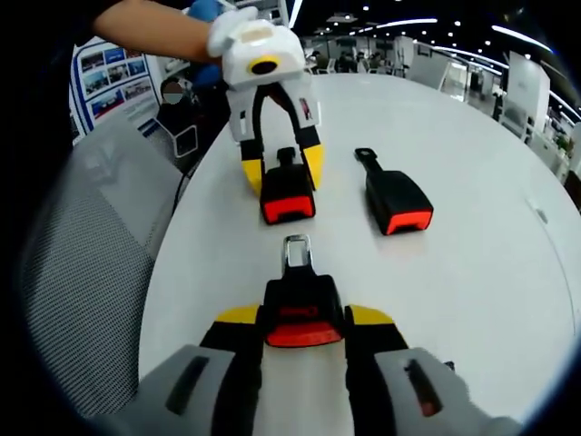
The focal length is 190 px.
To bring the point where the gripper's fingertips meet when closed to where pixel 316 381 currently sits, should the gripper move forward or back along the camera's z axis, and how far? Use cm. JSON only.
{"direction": "back", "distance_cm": 3.0}

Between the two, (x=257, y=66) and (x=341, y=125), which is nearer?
(x=257, y=66)

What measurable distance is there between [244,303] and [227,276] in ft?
0.107

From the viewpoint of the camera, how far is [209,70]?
72.2 centimetres

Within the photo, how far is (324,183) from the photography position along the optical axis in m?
0.224

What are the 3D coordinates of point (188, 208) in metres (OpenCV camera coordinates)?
(-0.153, -0.019, 0.237)

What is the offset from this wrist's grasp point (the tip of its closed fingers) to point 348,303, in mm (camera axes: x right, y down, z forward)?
(33, -1, 4)

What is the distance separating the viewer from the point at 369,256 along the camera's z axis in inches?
6.02

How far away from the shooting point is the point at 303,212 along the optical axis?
0.586ft

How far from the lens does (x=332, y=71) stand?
3.690 m

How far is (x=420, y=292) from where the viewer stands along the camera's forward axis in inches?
4.82

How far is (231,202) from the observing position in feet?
0.746

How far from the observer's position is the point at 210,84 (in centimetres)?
78.0

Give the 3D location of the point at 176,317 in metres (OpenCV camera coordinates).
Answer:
(-0.112, 0.088, 0.135)

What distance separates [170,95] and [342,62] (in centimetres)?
480.2

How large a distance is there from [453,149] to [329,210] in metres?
0.299

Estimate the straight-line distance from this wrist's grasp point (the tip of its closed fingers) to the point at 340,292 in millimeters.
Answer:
32

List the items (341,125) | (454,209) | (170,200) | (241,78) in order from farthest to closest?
(341,125), (170,200), (454,209), (241,78)

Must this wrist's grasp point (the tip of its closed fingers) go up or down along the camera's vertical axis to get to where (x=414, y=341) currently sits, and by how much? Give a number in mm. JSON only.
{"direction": "down", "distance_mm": 24}

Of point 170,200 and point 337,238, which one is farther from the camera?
point 170,200

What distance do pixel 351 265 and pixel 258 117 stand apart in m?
0.181

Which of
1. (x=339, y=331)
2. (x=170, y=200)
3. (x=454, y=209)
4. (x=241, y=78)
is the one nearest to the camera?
(x=339, y=331)

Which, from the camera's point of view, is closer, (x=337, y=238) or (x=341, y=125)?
(x=337, y=238)

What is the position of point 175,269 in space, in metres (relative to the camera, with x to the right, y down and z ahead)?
(-0.131, 0.050, 0.171)

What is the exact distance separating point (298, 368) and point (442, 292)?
0.415 feet

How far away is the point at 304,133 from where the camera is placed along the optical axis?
7.37 inches
